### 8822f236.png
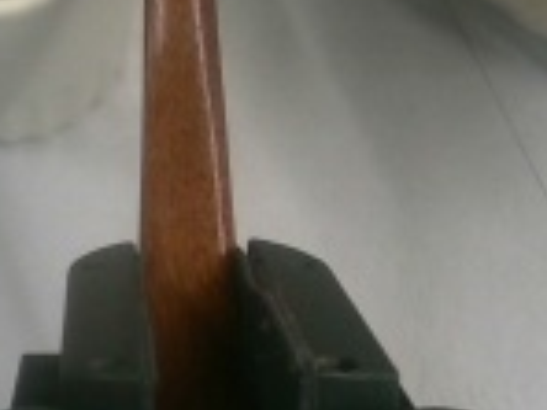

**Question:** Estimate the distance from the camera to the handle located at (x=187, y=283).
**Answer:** 92 mm.

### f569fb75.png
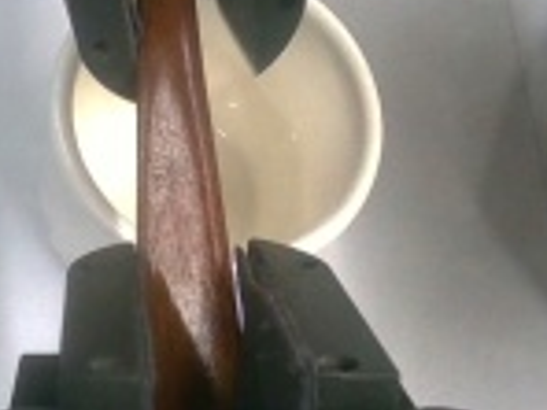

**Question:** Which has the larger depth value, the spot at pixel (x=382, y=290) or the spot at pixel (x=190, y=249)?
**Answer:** The spot at pixel (x=382, y=290).

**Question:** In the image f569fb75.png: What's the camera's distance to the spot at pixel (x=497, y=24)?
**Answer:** 264 mm.

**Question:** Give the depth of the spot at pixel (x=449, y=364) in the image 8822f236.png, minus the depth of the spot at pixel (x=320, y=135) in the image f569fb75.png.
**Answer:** 43 mm.

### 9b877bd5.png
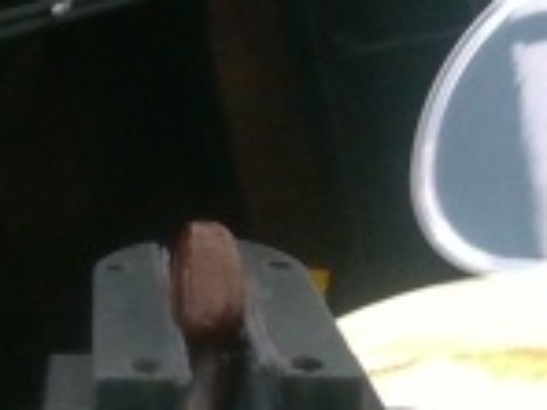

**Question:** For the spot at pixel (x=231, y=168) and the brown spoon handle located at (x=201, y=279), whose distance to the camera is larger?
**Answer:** The spot at pixel (x=231, y=168).

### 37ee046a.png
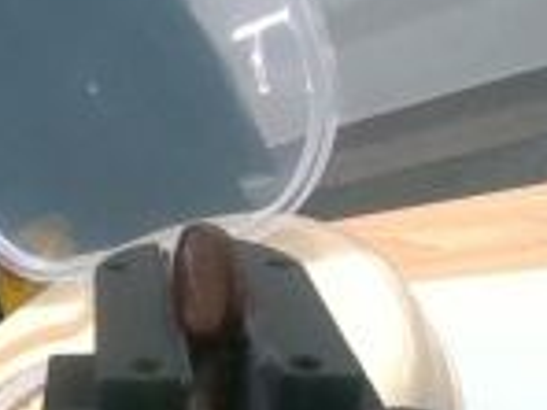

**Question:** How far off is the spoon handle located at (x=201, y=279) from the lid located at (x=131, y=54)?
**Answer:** 163 mm.

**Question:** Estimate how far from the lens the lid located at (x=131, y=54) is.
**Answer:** 246 mm.

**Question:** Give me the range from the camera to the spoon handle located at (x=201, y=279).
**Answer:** 97 mm.

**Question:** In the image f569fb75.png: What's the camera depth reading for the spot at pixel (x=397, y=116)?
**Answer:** 245 mm.

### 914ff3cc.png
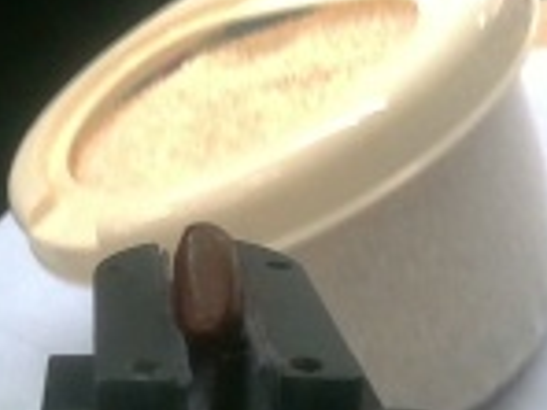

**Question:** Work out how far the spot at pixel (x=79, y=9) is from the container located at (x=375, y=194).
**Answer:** 1424 mm.

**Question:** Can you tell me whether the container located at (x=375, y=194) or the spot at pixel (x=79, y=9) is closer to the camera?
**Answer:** The container located at (x=375, y=194).

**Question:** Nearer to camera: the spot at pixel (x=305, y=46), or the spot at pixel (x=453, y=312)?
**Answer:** The spot at pixel (x=453, y=312).

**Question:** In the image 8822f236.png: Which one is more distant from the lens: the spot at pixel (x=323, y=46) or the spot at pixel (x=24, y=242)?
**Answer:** The spot at pixel (x=323, y=46).

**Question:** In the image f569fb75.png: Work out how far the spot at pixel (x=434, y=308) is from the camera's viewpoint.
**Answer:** 233 mm.

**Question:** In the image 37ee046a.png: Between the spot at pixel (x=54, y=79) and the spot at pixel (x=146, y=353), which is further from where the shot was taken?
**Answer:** The spot at pixel (x=54, y=79).

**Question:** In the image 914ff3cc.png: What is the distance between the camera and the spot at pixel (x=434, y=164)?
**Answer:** 251 mm.

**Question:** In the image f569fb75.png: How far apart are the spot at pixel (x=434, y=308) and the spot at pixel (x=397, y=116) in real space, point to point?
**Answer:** 56 mm.

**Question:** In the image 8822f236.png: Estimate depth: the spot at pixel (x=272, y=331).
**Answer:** 83 mm.

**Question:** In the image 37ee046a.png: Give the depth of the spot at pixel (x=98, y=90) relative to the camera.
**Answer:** 258 mm.

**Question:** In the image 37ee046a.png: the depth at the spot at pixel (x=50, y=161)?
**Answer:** 278 mm.

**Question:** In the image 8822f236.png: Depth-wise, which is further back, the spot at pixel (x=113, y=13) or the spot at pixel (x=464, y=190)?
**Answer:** The spot at pixel (x=464, y=190).

